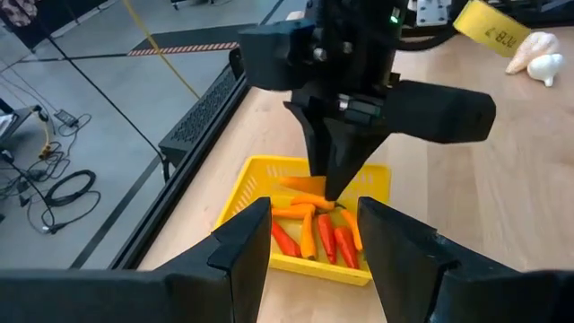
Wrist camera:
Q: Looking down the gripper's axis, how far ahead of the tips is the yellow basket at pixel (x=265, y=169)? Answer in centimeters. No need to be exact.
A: 21 centimetres
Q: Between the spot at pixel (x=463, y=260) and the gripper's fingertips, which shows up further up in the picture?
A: the gripper's fingertips
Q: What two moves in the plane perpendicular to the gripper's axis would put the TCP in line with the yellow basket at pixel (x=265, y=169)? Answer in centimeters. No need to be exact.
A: left 4 centimetres / down 6 centimetres
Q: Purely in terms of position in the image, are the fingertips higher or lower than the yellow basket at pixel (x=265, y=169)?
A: lower
